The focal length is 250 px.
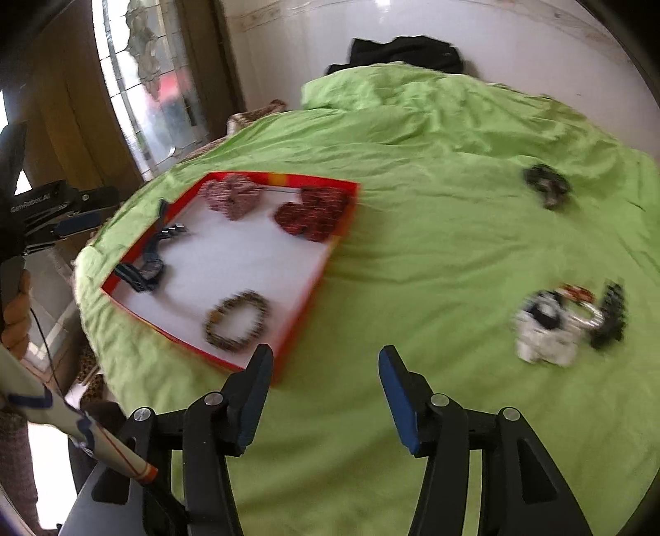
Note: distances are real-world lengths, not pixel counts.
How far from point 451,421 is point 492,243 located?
269 millimetres

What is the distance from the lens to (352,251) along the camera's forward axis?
27.0 cm

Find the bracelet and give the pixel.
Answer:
(237,322)

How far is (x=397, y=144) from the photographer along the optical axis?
1.487 ft

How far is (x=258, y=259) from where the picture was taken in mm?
263

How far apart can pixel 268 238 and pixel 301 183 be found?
4.33 inches

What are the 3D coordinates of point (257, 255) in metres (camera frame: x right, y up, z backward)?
(-0.074, 0.032, -0.268)

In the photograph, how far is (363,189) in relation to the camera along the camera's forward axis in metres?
0.351

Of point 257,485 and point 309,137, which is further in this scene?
point 309,137

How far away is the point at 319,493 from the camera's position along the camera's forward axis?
0.124 m

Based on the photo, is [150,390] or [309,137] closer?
[150,390]

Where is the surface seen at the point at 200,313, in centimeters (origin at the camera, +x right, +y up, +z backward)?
(-12.0, -2.8, -22.2)

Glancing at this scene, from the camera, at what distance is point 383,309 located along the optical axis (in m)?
0.218

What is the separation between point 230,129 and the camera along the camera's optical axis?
58.8cm

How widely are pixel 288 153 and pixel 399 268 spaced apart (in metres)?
0.362

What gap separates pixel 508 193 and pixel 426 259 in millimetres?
250

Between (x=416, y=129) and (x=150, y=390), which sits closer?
(x=150, y=390)

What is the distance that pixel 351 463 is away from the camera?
135mm
